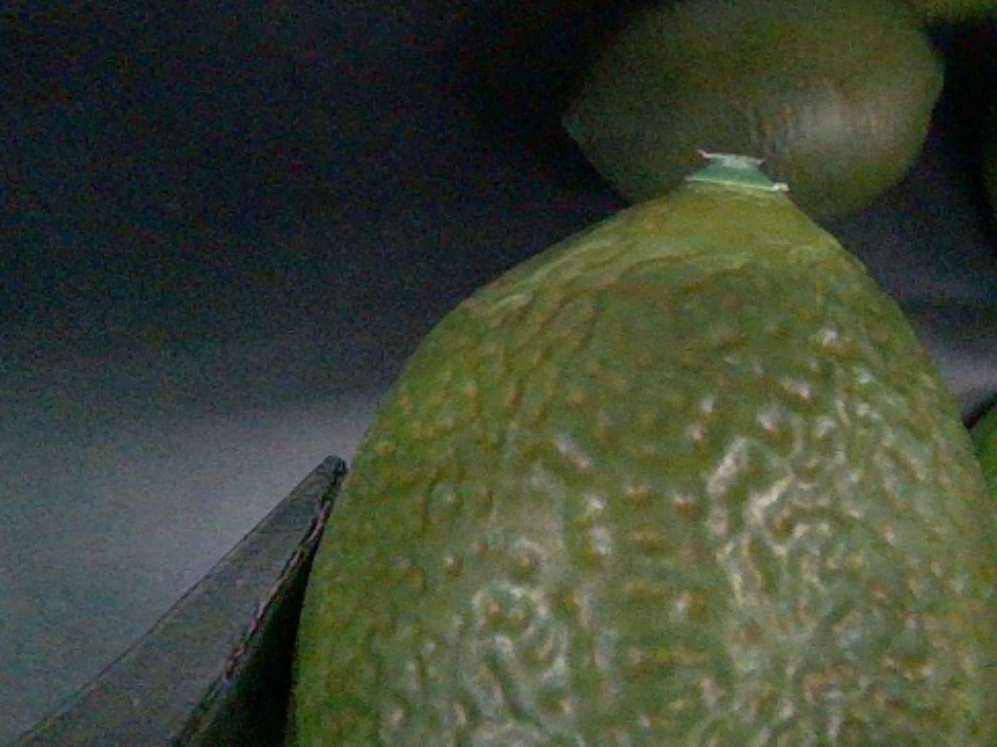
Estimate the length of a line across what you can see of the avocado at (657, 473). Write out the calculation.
True size ≈ 5.2 cm
Edges: (349, 473), (979, 473)
Size in pixels = 979 − 349 = 630 px
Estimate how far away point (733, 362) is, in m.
0.060
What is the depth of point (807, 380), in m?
0.061
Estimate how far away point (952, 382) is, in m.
0.224
